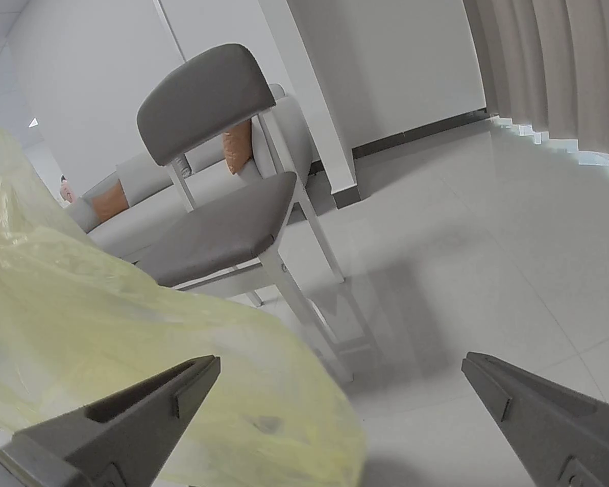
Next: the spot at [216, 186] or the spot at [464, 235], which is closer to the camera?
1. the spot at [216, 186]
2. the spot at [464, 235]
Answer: 2. the spot at [464, 235]
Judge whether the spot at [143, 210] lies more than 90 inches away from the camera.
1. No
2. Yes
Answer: 1. No
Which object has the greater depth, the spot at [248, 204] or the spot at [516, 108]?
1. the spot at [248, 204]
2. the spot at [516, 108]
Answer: 2. the spot at [516, 108]
